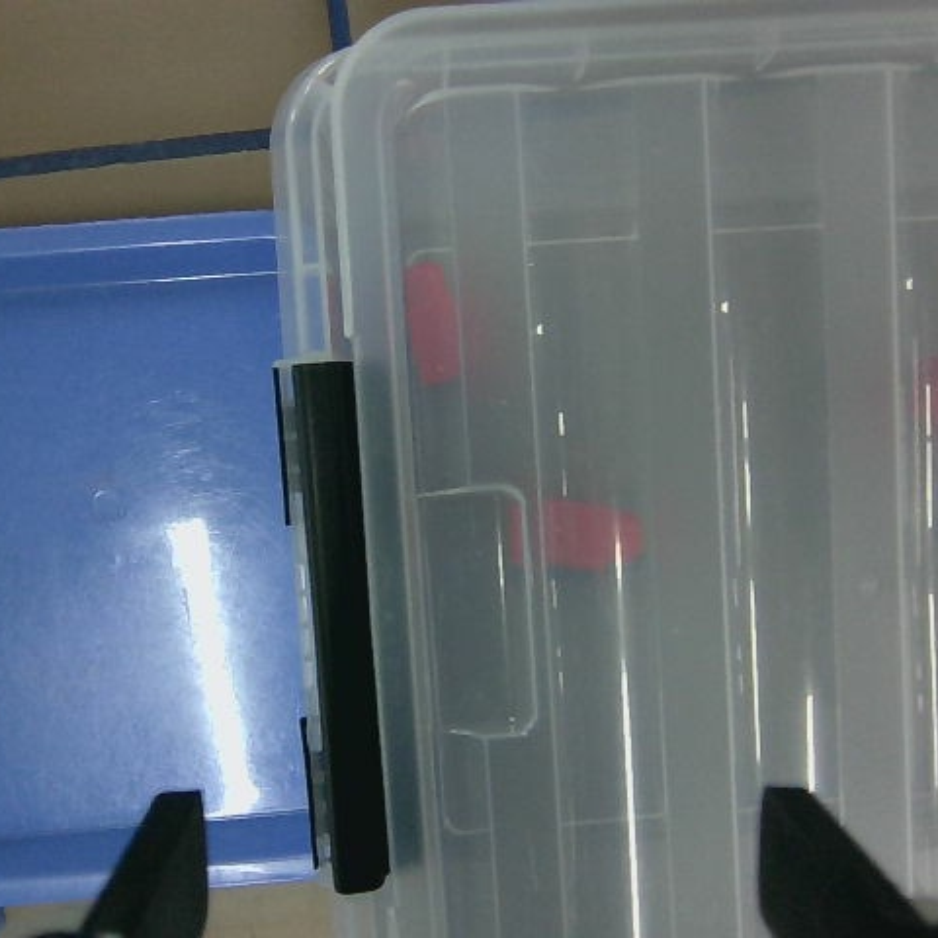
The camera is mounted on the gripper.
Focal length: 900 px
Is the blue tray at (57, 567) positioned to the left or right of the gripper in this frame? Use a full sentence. To line up with the blue tray at (57, 567), the gripper must shift left.
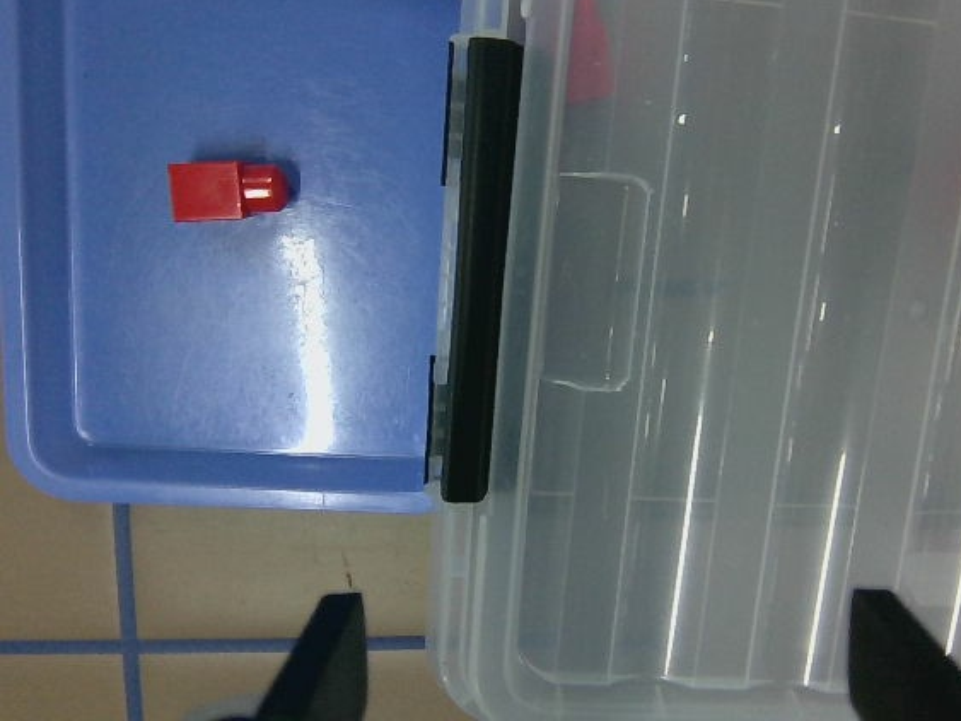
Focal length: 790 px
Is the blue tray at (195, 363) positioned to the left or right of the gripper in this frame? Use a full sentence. To line up with the blue tray at (195, 363), the gripper must shift left.
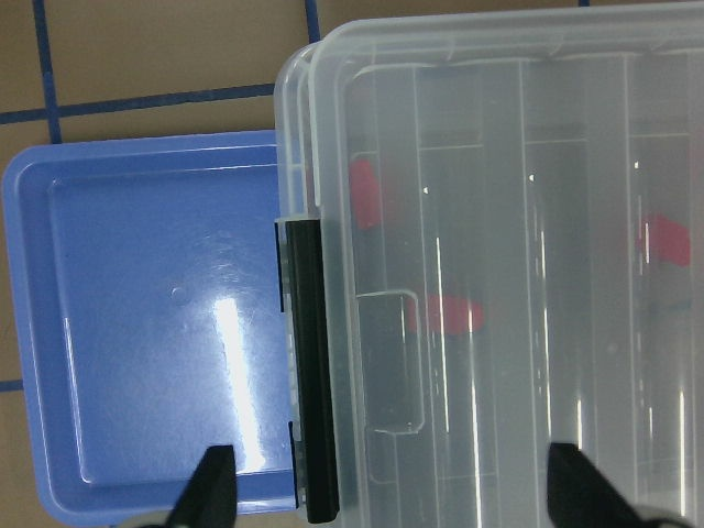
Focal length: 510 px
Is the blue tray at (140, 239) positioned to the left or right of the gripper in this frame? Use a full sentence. To line up with the blue tray at (140, 239), the gripper must shift left.
